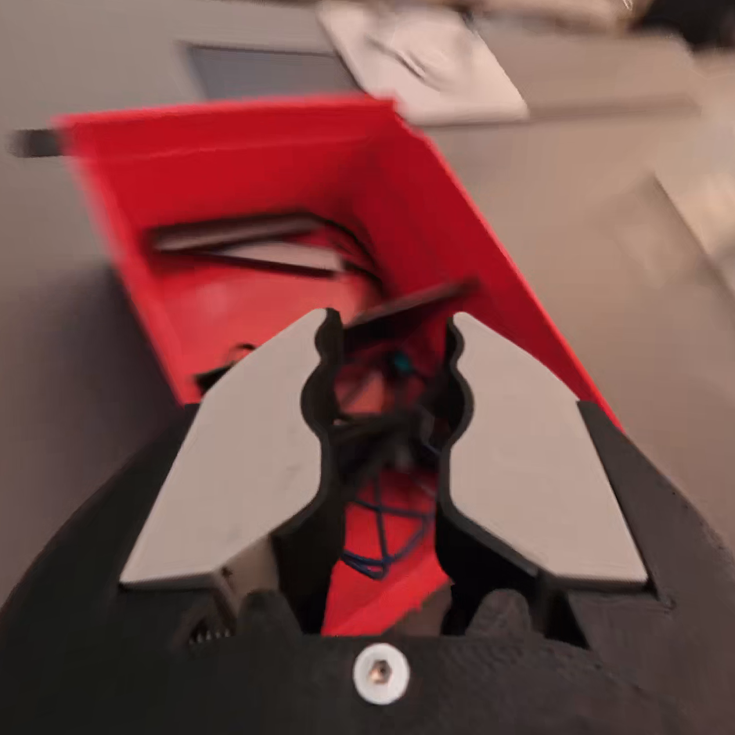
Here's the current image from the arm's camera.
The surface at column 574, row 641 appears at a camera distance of 6 cm.
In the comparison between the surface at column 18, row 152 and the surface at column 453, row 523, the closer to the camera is the surface at column 453, row 523.
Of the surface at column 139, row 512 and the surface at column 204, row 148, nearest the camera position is the surface at column 139, row 512.
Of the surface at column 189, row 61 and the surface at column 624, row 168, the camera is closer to the surface at column 189, row 61.
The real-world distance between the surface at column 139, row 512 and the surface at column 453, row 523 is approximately 5 cm.
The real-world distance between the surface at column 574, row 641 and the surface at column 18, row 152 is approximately 42 cm.
